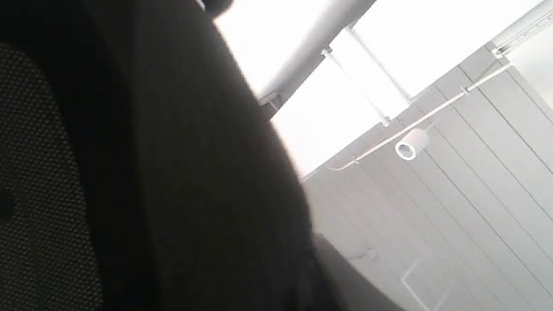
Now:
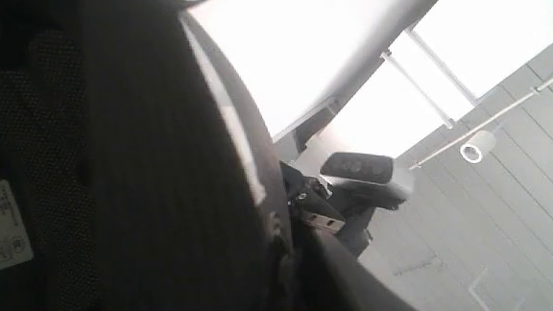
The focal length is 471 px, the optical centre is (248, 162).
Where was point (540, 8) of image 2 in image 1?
[473, 11]
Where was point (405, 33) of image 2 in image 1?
[345, 31]
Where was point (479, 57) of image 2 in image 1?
[415, 57]
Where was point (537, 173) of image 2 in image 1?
[465, 169]
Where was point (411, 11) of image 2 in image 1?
[352, 9]
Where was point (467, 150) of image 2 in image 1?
[401, 147]
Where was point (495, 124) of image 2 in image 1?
[428, 122]
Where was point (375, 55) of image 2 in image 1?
[317, 51]
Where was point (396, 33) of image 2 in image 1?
[335, 31]
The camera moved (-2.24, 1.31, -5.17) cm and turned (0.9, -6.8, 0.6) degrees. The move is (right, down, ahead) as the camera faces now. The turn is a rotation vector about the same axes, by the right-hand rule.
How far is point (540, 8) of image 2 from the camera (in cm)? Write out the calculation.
Match in image 1: (473, 11)
Lens distortion: small
Without the rotation = (473, 11) rotated by (-0.9, 6.8, -0.6) degrees = (543, 6)
Disparity in x = 543 - 540 = 3 px, too small to triangulate
Estimated depth: about 215.8 cm
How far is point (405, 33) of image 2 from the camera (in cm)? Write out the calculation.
Match in image 1: (345, 31)
Lens distortion: small
Without the rotation = (345, 31) rotated by (-0.9, 6.8, -0.6) degrees = (403, 34)
Disparity in x = 403 - 405 = -2 px, too small to triangulate
Estimated depth: about 267.9 cm
